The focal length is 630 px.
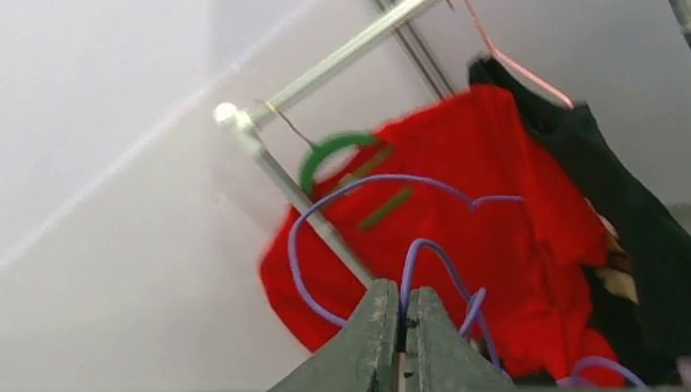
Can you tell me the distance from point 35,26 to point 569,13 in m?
0.688

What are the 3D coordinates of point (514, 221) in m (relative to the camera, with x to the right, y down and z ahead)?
(0.223, 0.033, 0.806)

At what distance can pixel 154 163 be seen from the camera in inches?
31.88

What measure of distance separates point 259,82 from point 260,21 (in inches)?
3.62

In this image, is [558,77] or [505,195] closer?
[505,195]

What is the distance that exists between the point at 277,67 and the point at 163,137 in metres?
0.210

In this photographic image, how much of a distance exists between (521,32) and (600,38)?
0.123 meters

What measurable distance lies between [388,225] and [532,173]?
0.636 feet

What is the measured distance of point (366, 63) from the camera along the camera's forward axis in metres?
1.033

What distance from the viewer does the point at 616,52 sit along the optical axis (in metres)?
0.882

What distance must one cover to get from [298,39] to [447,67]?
0.281 m

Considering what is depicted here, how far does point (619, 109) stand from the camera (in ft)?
3.092

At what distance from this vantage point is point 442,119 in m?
0.729

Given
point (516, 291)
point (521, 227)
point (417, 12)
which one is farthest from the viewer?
point (516, 291)

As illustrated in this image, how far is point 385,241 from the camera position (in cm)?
82.3

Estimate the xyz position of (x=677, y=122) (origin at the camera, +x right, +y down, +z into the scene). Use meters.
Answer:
(0.496, -0.110, 0.894)

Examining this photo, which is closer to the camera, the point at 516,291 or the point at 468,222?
the point at 468,222

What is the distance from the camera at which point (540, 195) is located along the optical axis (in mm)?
763

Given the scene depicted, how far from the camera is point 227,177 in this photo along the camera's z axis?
86.6 centimetres

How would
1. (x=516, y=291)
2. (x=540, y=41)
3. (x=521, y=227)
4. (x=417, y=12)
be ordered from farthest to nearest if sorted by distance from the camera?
1. (x=540, y=41)
2. (x=516, y=291)
3. (x=521, y=227)
4. (x=417, y=12)

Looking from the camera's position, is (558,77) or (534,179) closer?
(534,179)

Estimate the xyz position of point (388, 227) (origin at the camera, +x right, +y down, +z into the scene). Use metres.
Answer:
(0.058, 0.041, 0.813)

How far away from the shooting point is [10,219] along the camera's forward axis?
70.8 centimetres
